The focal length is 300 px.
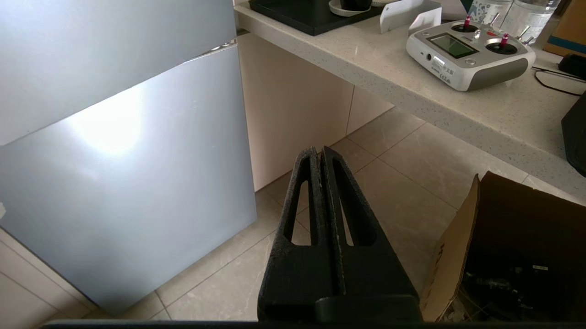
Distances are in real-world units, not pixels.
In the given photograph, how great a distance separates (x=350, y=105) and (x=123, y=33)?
1013mm

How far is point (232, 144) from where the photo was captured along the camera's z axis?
0.91 metres

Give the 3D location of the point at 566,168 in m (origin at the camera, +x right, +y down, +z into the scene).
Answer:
(0.363, 0.004, 0.382)

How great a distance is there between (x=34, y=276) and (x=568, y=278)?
171.6cm

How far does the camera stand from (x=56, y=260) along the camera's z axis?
2.438 feet

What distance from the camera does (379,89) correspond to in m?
0.53

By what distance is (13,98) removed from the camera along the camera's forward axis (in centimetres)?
51.3

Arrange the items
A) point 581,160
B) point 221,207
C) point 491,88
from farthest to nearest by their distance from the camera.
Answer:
point 221,207 > point 491,88 > point 581,160

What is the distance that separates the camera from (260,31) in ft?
2.31

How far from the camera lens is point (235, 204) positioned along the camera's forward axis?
1.10 meters

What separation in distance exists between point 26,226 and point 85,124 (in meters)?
0.27

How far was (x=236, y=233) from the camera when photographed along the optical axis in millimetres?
1227

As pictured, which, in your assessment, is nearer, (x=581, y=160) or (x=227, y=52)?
(x=581, y=160)

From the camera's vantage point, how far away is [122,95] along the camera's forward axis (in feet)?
2.05

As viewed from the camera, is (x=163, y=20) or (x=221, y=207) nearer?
(x=163, y=20)

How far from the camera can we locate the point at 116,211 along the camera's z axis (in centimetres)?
77.5

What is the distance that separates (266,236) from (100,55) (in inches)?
35.62

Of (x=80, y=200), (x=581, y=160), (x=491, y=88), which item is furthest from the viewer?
(x=80, y=200)

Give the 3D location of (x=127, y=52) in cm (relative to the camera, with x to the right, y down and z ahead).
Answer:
(-32.9, -22.6, 58.6)

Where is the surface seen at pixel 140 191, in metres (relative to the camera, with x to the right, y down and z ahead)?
(-0.405, 0.070, 0.786)

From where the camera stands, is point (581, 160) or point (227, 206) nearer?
point (581, 160)

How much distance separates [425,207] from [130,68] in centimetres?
128.4

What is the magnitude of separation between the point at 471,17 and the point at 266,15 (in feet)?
1.50
